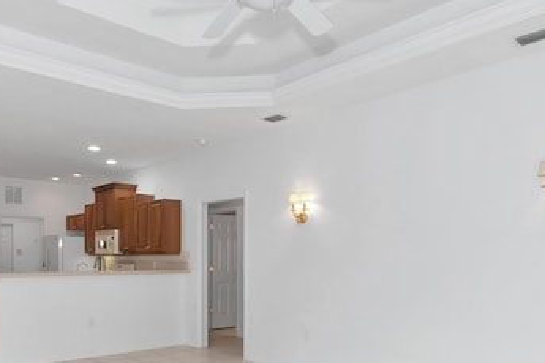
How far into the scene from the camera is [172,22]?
403 cm

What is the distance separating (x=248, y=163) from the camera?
6.34 metres

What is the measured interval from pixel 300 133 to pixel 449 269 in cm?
226

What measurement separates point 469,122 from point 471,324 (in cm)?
165

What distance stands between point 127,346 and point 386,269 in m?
3.70

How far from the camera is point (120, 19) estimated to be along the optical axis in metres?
3.72

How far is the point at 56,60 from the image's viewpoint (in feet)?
13.2

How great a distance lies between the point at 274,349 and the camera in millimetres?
5695

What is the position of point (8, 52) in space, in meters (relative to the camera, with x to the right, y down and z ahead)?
(-2.04, -0.98, 3.76)

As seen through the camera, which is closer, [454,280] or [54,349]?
[454,280]

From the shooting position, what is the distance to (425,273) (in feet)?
14.5

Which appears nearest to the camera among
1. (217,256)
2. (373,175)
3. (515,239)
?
(515,239)

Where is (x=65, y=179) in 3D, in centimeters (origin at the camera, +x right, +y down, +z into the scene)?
(-405, -4, 936)

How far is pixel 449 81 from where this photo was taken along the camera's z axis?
14.6ft

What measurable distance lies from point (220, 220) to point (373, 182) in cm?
366

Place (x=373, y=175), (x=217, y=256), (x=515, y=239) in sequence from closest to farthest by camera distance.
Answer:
(x=515, y=239), (x=373, y=175), (x=217, y=256)

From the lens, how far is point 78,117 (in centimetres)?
522

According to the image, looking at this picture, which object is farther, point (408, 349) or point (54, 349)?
point (54, 349)

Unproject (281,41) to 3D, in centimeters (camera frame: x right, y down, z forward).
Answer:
(6, -112, 417)

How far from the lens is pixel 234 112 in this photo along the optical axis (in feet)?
17.3

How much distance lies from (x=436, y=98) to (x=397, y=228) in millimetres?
1182

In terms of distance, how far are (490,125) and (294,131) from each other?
219 cm
